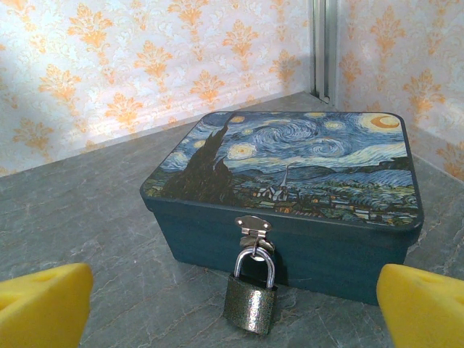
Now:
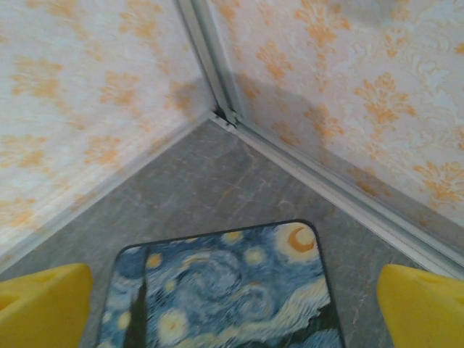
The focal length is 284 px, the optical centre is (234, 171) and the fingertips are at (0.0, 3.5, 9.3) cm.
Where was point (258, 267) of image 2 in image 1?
[336, 130]
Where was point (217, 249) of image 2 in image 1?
[299, 119]
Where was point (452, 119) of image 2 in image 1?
out of view
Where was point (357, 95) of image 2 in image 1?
out of view
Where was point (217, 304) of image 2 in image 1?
[288, 144]
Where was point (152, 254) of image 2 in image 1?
[237, 116]
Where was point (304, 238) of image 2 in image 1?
[388, 121]
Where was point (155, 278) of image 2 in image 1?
[235, 127]
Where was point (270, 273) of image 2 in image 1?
[346, 135]
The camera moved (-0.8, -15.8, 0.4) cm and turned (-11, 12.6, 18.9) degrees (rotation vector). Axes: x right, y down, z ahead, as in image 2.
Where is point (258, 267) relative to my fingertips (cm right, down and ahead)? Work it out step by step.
Match in image 1: (336, 130)
Lens distortion: small
Without the rotation = (336, 130) rotated by (11, -12.6, -18.9) degrees = (247, 55)
Disparity in y = 55 - 267 = -212 px
Pixels from centre = 55 - 171 = -116 px
Depth = (focal length × move down - pixels from centre × move ahead) / disparity = (284 × (-15.8) - (-116) × 0.4) / (-212) = (-4487.2 - (-46.4)) / (-212) = -4440.8 / (-212) = 20.9 cm
Right of the camera = (x - centre x) × depth / focal length = (258 - 234) × 20.9 / 284 = 1.8 cm
Down from the camera = (y - centre y) × depth / focal length = (267 - 171) × 20.9 / 284 = 7.1 cm
Offset = (right, down, depth) - fingertips = (1.8, 7.1, 20.9) - (0.0, 3.5, 9.3) = (1.8, 3.6, 11.6) cm
Between the fingers? no
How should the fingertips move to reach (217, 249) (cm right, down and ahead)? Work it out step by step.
Match in image 1: (299, 119)
Lens distortion: small
Without the rotation = (299, 119) rotated by (11, -12.6, -18.9) degrees = (208, 53)
Disparity in y = 53 - 249 = -196 px
Pixels from centre = 53 - 171 = -118 px
Depth = (focal length × move down - pixels from centre × move ahead) / disparity = (284 × (-15.8) - (-118) × 0.4) / (-196) = (-4487.2 - (-47.2)) / (-196) = -4440 / (-196) = 22.7 cm
Right of the camera = (x - centre x) × depth / focal length = (217 - 234) × 22.7 / 284 = -1.4 cm
Down from the camera = (y - centre y) × depth / focal length = (249 - 171) × 22.7 / 284 = 6.2 cm
Offset = (right, down, depth) - fingertips = (-1.4, 6.2, 22.7) - (0.0, 3.5, 9.3) = (-1.4, 2.7, 13.4) cm
Between the fingers? no
